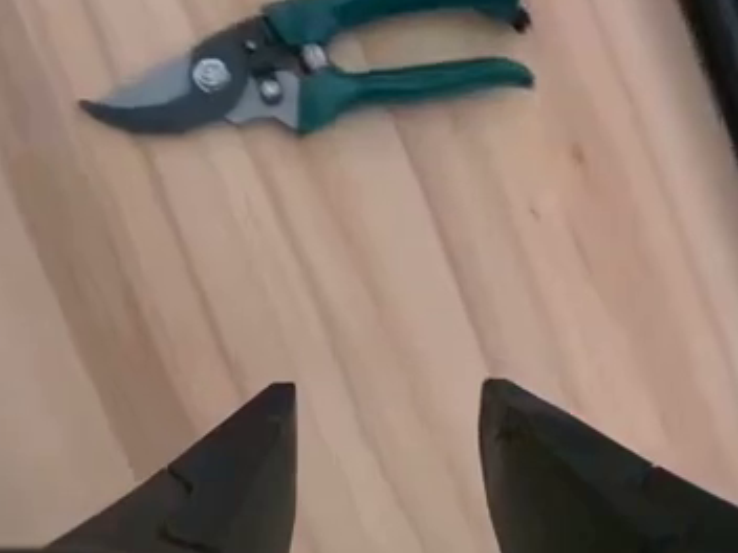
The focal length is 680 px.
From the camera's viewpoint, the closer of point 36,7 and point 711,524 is point 711,524.
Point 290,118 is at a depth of 254 millimetres.
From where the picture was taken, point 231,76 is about 249 millimetres away.
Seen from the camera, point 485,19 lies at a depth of 273 millimetres.
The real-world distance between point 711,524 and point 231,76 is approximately 225 millimetres.
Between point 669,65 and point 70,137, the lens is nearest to point 70,137.
